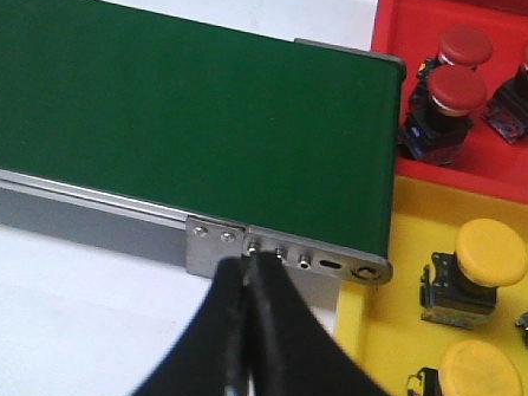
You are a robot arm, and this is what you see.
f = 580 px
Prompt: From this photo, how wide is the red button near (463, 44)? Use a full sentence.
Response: The estimated width of the red button near (463, 44) is 3.5cm.

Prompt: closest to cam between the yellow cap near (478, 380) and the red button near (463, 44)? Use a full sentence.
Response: Between the red button near (463, 44) and the yellow cap near (478, 380), the nearer to the camera turns out to be the yellow cap.

